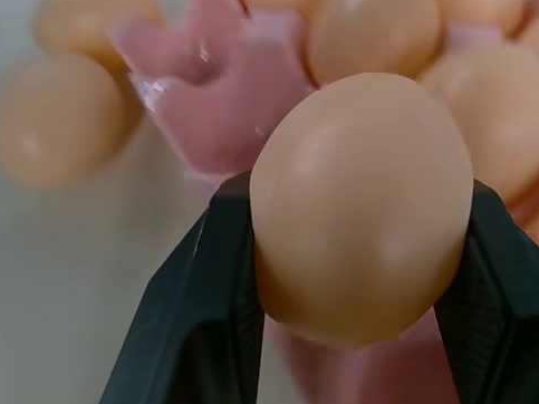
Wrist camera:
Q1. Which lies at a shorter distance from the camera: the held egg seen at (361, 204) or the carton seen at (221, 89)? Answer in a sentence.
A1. In the depth comparison of the held egg seen at (361, 204) and the carton seen at (221, 89), the closer one is the held egg.

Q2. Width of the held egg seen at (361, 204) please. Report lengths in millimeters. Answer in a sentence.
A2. From the image, the width of the held egg seen at (361, 204) is estimated at 34 millimeters.

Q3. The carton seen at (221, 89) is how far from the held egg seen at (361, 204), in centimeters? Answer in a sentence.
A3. The straight-line distance between the held egg seen at (361, 204) and the carton seen at (221, 89) is 7.9 centimeters.

